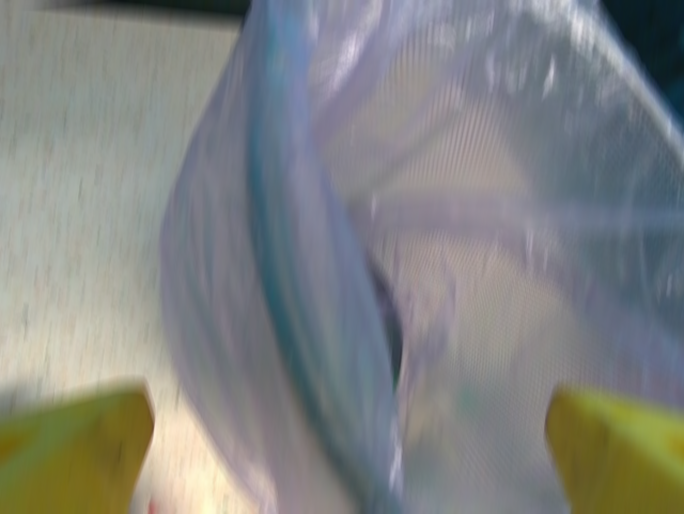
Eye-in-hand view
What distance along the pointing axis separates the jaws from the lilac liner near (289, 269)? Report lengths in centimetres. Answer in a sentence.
In the pointing direction, the distance still to close between the jaws and the lilac liner near (289, 269) is 0.6 cm.

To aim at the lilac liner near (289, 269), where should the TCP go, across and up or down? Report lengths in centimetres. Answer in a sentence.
Depth aside, aligning with the lilac liner near (289, 269) needs a move of 1.2 cm to the left and 3.3 cm up.

